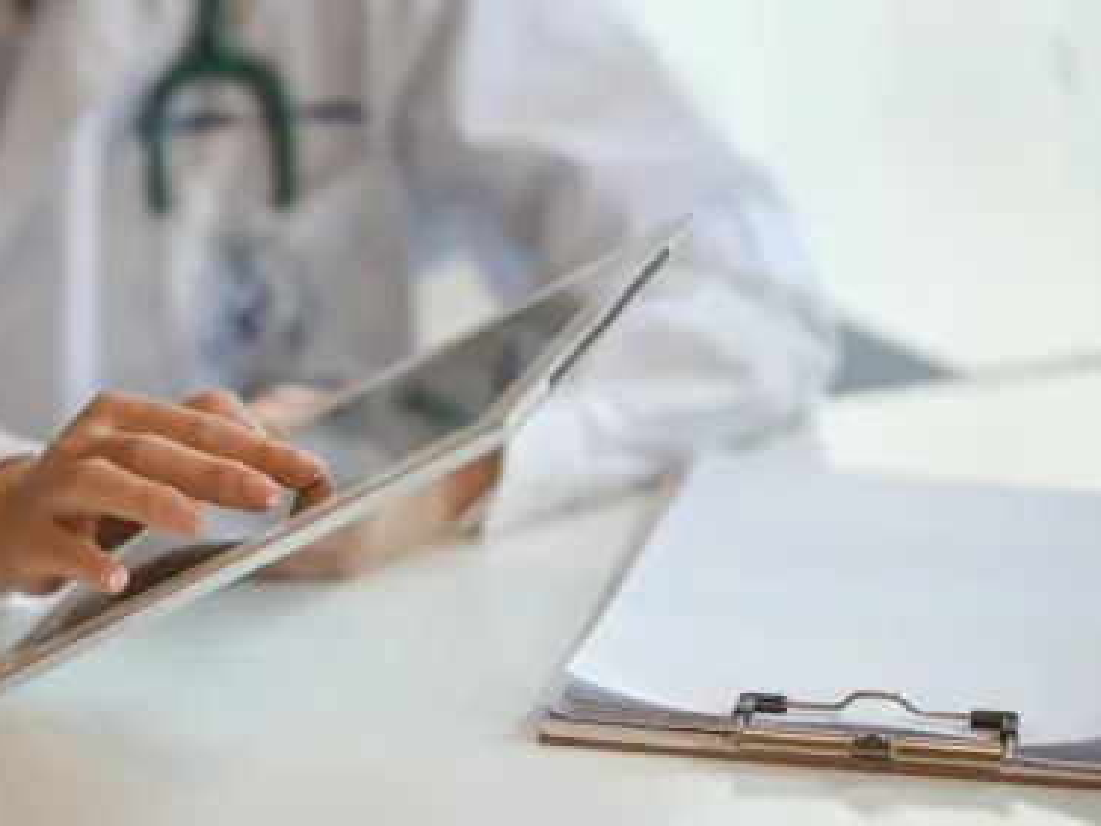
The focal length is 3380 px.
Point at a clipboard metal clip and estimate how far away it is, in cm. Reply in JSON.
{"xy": [874, 741], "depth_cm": 96.8}
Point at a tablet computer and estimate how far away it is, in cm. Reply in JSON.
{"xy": [359, 454], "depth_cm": 104.6}
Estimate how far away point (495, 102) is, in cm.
137.9
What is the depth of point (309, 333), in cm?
139.8
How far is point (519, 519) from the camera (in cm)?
119.6
